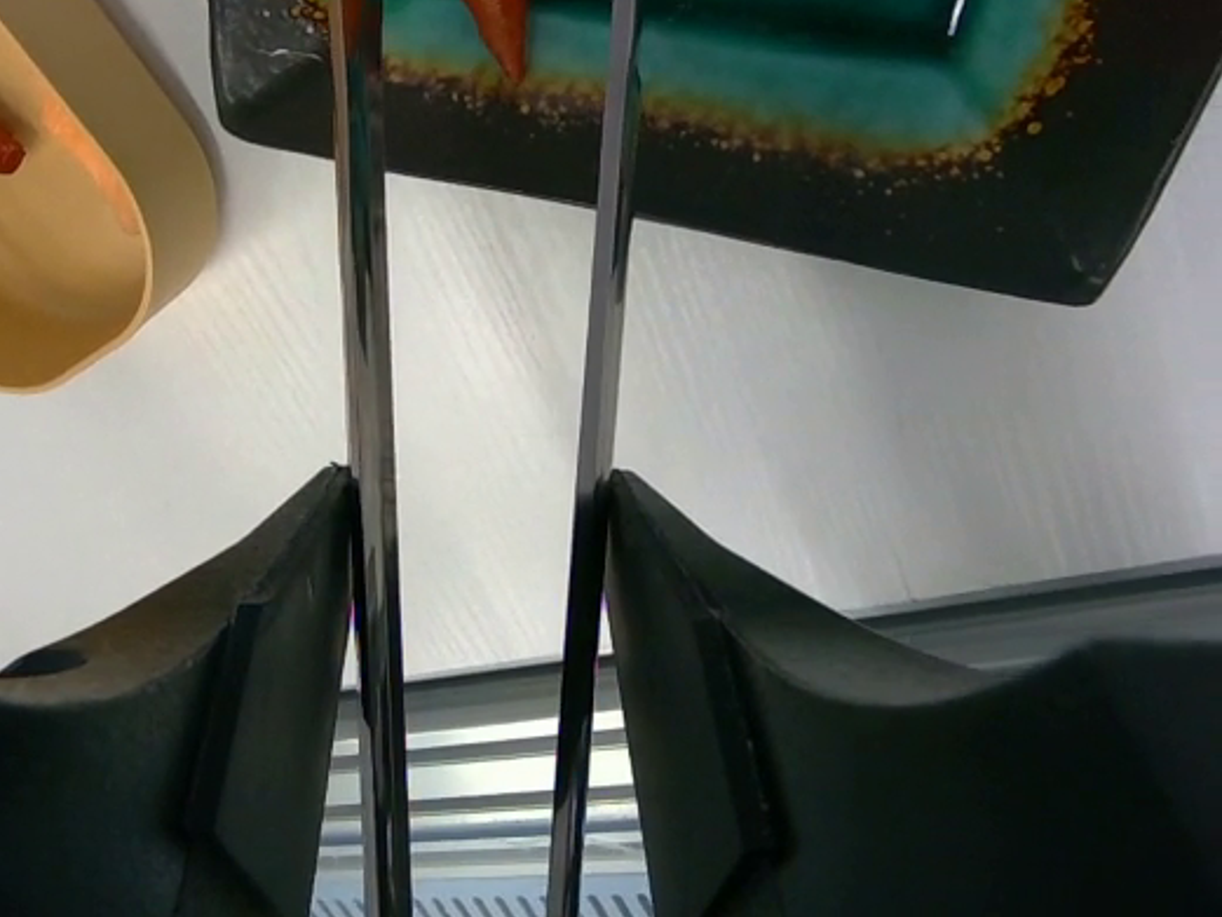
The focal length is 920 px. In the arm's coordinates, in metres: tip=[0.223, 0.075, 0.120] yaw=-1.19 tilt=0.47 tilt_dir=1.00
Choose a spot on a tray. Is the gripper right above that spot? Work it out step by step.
Tray: at (22, 275)
Where the gripper would land: (592, 264)
Error right in the picture: about -0.181 m
Error up in the picture: about -0.022 m
Picture right, in the arm's axes = (cos(yaw), sin(yaw)) = (cos(-1.19), sin(-1.19)) = (0.372, -0.928)
Picture up, in the arm's axes = (-sin(yaw), cos(yaw)) = (0.928, 0.372)
Move = error right * picture right + error up * picture up = -0.181 * (0.372, -0.928) + (-0.022) * (0.928, 0.372) = (-0.088, 0.160) m
Target = tip + move = (0.223, 0.075) + (-0.088, 0.160) = (0.135, 0.235) m
Distance to move = sqrt((-0.088)^2 + 0.160^2) = 0.183 m
Lined up (within 0.02 m)? 0.183 >= 0.02, so no
